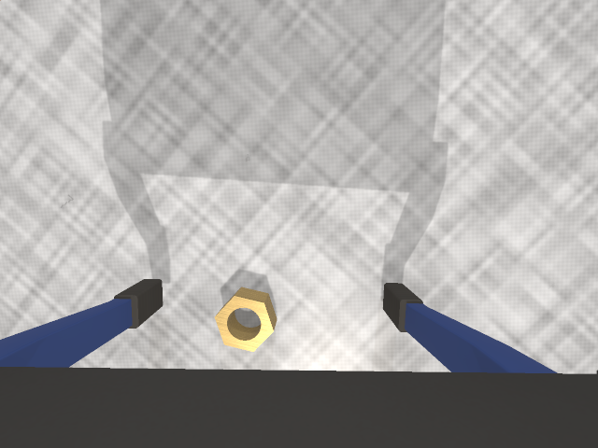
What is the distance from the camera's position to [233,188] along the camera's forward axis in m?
0.147

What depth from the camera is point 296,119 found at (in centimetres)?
14.2

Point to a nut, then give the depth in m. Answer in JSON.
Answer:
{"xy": [240, 331], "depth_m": 0.149}

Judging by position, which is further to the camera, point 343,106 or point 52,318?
point 52,318

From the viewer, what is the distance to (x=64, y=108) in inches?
5.81

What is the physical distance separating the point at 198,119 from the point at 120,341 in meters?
0.128

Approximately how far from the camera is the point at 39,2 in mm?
142

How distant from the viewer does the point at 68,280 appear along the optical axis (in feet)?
0.519

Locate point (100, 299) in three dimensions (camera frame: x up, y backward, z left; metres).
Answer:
(-0.041, -0.158, 0.108)

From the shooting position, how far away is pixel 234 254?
0.496 feet

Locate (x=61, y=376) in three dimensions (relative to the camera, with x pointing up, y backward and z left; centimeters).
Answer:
(-2.5, -4.8, 3.9)

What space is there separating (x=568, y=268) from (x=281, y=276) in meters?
0.142

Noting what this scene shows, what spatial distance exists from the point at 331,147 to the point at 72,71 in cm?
13.5

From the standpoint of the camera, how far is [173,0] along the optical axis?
0.139m

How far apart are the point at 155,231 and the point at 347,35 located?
13.5 centimetres

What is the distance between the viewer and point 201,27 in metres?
0.140
